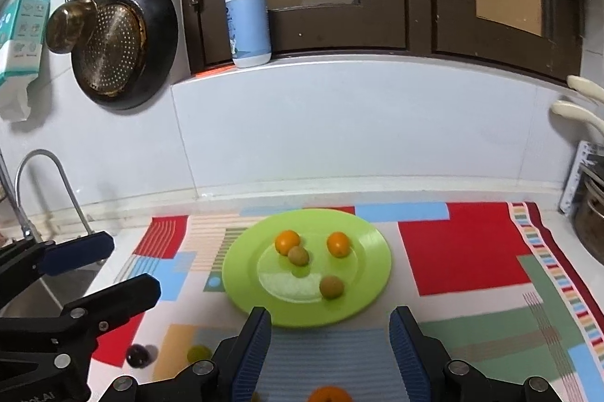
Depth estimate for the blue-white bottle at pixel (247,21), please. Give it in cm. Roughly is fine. Roughly 30 centimetres.
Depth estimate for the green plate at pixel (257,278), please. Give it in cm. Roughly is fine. Roughly 36 centimetres.
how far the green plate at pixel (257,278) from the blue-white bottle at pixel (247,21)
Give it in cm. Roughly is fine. Estimated: 36 centimetres.
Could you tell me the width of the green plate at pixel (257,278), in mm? It's about 214 millimetres across.
